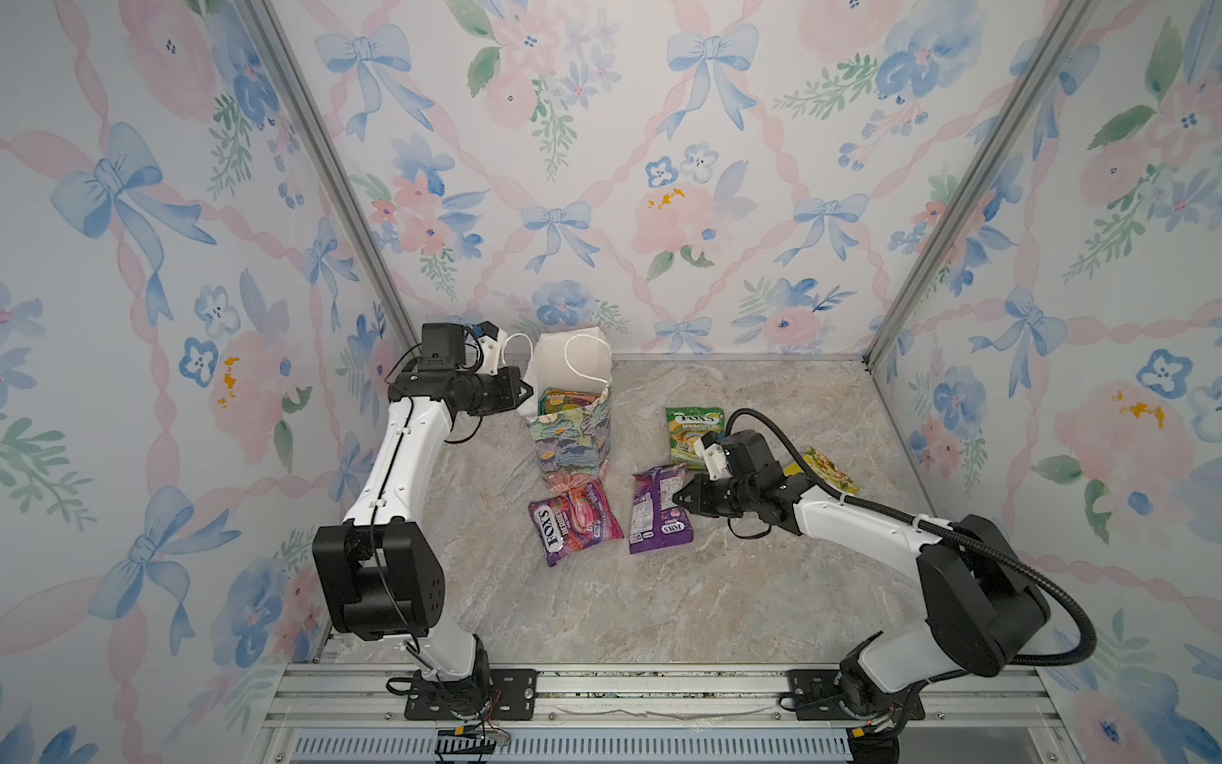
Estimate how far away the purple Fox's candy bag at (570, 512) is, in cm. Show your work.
Opposite edges: (536, 525), (605, 499)
True span ≈ 14.2 cm
Span in the image = √((605 − 536)² + (525 − 499)²) = 74 px
Focal length ≈ 480 px
Distance from the camera = focal length × true span ÷ span in the image = 480 × 14.2 ÷ 74 = 92.1 cm
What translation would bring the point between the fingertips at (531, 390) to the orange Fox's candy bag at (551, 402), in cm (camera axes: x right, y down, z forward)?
1.8, 1.9, 13.1
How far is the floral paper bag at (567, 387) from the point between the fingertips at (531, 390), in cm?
16.4
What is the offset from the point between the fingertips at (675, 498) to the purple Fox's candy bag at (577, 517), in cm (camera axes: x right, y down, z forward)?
-18.5, 4.2, 2.8
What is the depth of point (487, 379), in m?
0.738
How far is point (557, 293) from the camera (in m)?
1.128
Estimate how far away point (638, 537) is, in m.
0.902
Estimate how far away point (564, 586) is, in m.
0.867
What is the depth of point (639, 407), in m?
1.134
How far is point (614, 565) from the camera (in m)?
0.893
